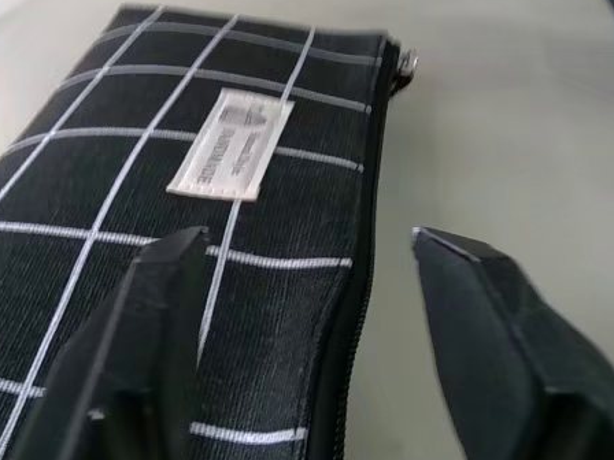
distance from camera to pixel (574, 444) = 6.6 centimetres.
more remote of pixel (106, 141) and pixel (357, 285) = Pixel (106, 141).
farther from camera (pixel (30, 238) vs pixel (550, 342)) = Pixel (30, 238).
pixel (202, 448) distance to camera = 12.3 centimetres.
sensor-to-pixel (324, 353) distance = 13.1 centimetres.
